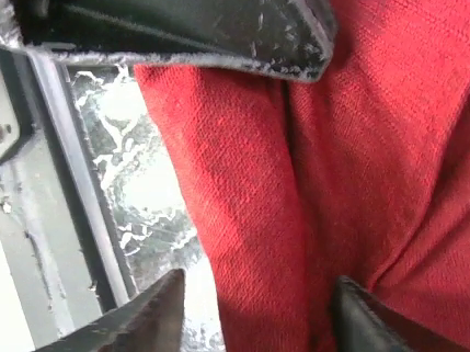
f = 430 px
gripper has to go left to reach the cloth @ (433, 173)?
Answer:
Nope
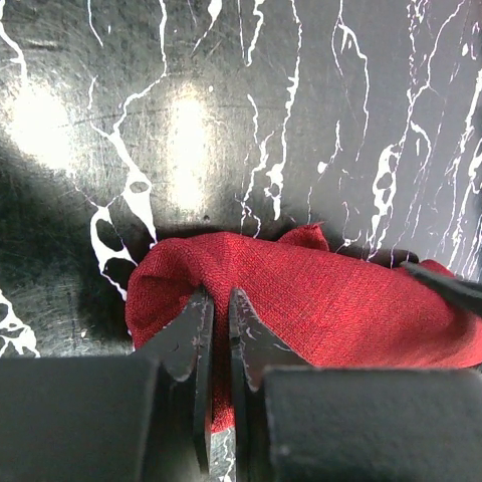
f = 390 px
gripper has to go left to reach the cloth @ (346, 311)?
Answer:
Nope
